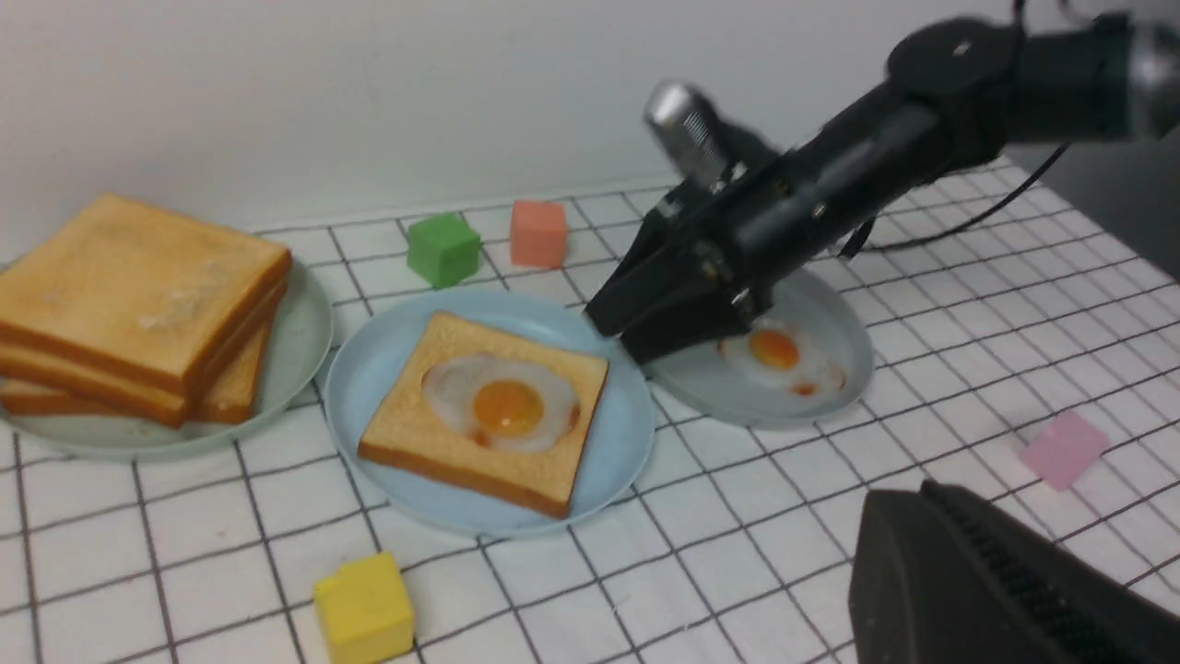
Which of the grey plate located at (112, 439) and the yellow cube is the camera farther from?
The grey plate
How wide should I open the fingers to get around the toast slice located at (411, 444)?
0.114 m
